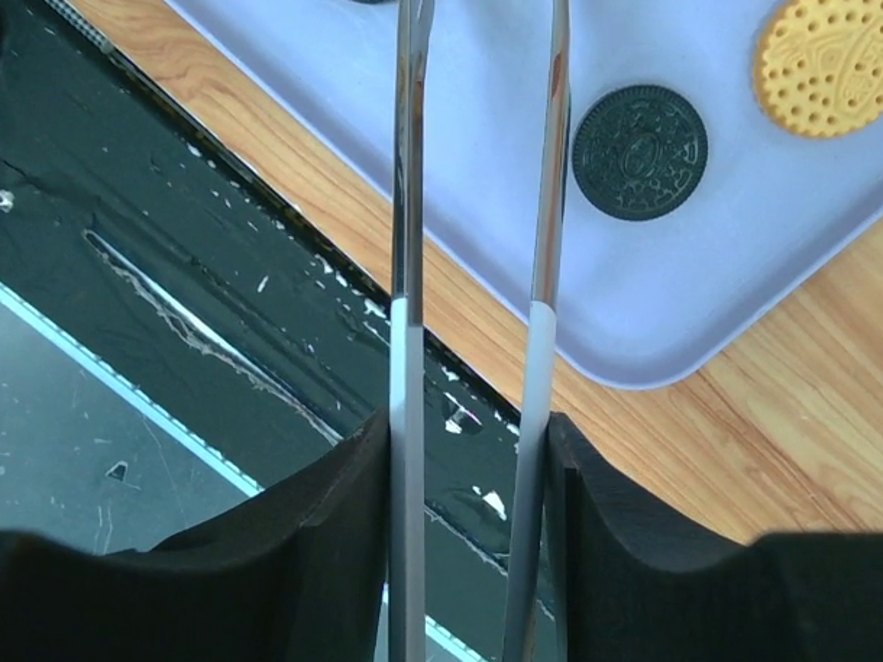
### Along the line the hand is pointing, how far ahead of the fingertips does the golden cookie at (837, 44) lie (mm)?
116 mm

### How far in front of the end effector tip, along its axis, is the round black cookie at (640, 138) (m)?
0.109 m

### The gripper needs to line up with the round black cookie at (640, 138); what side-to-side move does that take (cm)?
Right: 5.4 cm

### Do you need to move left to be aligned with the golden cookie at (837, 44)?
No

